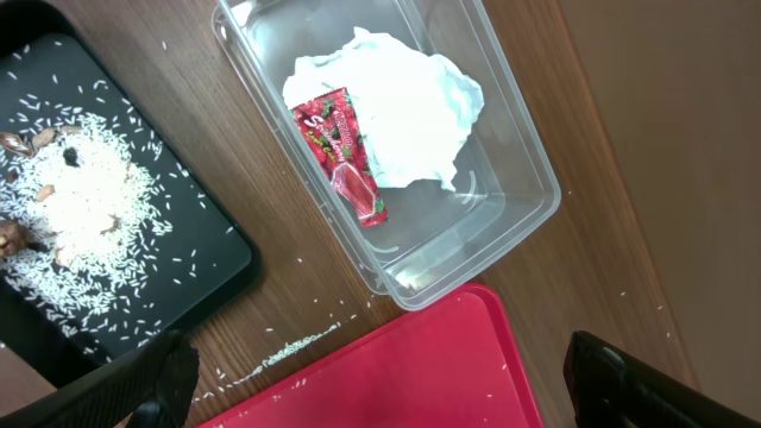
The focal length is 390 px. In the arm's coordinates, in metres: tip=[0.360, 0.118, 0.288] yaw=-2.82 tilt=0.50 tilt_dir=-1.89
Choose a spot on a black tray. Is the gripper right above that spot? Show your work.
Black tray: at (36, 27)
Going straight down, the gripper lands at: (284, 230)
Offset right in the image ~ -0.195 m
Offset up in the image ~ 0.170 m
Image right, in the arm's axes = (cos(yaw), sin(yaw)) = (cos(-2.82), sin(-2.82)) = (-0.949, -0.316)
Image up, in the arm's axes = (-sin(yaw), cos(yaw)) = (0.316, -0.949)
Move = offset right * image right + offset up * image up = -0.195 * (-0.949, -0.316) + 0.170 * (0.316, -0.949) = (0.239, -0.100) m
Goal = tip + move = (0.360, 0.118) + (0.239, -0.100) = (0.599, 0.018) m
Length of the move = sqrt(0.239**2 + (-0.100)**2) = 0.259 m
Lined up (within 0.02 m)? 0.259 >= 0.02, so no
